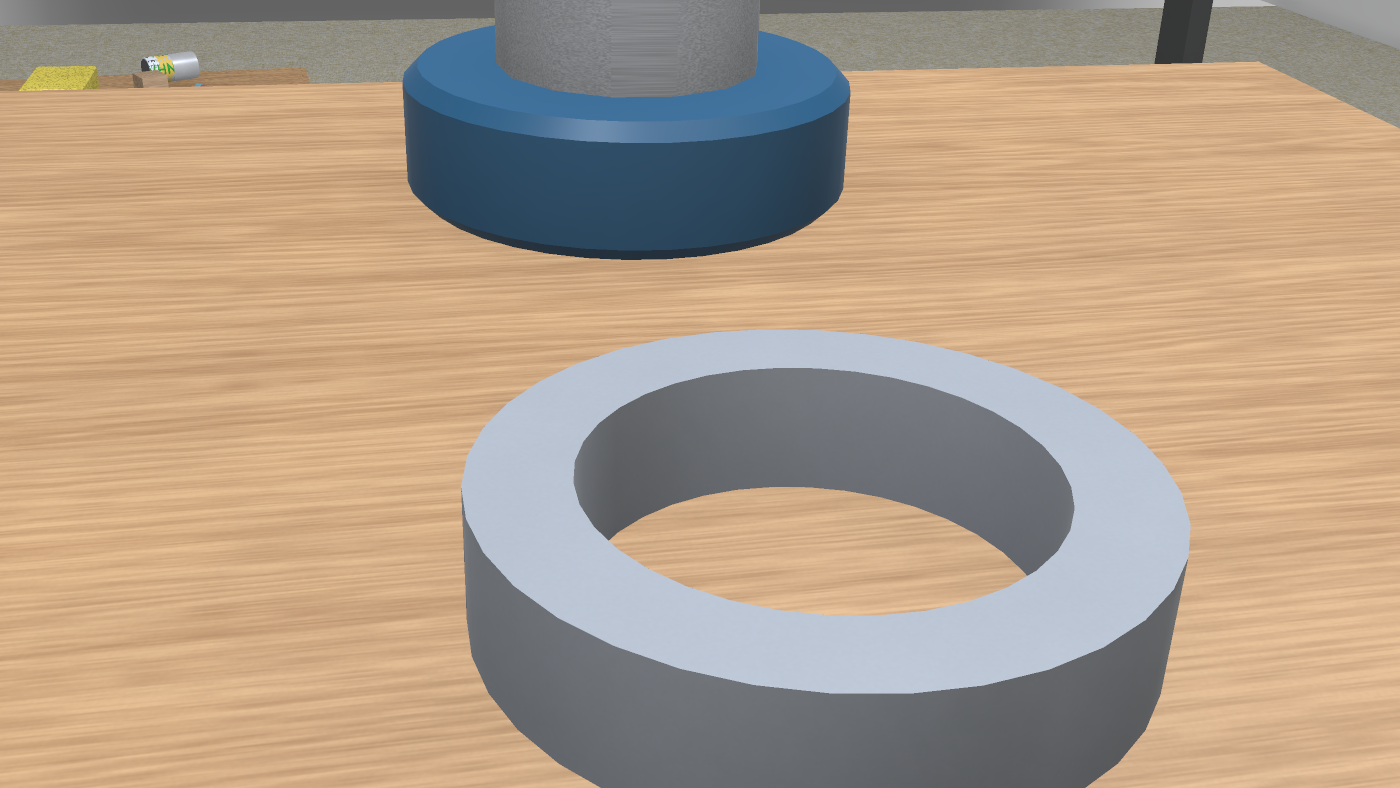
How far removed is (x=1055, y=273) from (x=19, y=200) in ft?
0.881

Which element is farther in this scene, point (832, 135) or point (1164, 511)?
point (832, 135)

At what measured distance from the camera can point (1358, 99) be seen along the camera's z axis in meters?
4.018

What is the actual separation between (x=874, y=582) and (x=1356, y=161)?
0.298 meters

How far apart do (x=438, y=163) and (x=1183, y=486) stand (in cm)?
20.0

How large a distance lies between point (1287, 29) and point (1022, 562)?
4958 millimetres

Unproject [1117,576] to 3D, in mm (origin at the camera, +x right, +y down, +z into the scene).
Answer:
(58, 25, 212)

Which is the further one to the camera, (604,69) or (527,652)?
(604,69)

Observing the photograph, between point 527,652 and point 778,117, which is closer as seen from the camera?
point 527,652

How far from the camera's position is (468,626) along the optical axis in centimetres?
23.5

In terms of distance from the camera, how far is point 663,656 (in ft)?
0.630

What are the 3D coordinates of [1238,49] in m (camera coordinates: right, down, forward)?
(1.572, -1.006, 4.484)

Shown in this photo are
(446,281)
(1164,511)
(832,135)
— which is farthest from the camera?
(832,135)

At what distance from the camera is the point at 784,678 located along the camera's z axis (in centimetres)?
18.9

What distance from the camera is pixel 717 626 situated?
198mm

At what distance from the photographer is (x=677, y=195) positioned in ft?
1.211

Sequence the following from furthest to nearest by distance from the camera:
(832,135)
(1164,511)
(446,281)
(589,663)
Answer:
1. (832,135)
2. (446,281)
3. (1164,511)
4. (589,663)

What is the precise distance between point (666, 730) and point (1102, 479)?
84 millimetres

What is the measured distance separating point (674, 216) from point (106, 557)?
166mm

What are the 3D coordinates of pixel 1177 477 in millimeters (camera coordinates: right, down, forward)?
(89, 16, 288)

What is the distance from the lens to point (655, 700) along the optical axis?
19.4 centimetres

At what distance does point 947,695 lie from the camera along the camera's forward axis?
0.188 m

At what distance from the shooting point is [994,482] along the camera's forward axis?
260 millimetres
